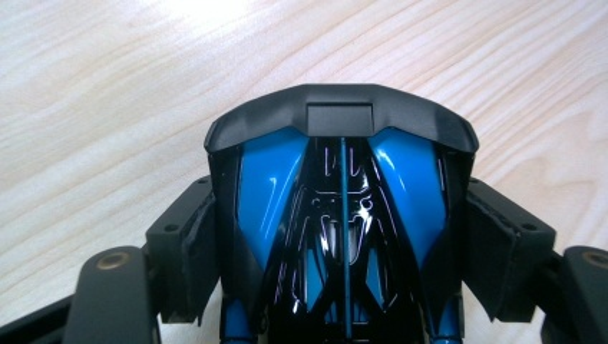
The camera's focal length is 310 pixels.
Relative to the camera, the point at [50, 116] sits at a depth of 12.8 centimetres.
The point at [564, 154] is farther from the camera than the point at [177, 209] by 6.7 centimetres.
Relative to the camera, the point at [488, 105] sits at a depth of 14.8 centimetres.
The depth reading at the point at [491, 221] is 6.9 centimetres.
